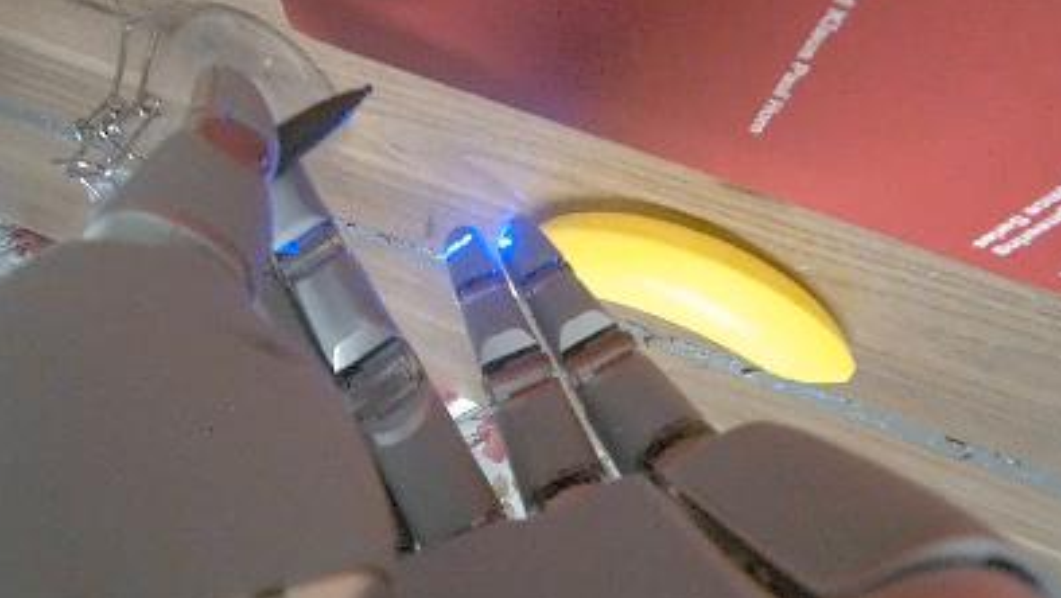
How long is the banana near (653, 268) from one end to the other? A rough figure will do.
0.14 m.
Report the depth value at the banana near (653, 268). A rough figure will do.
0.25 m.
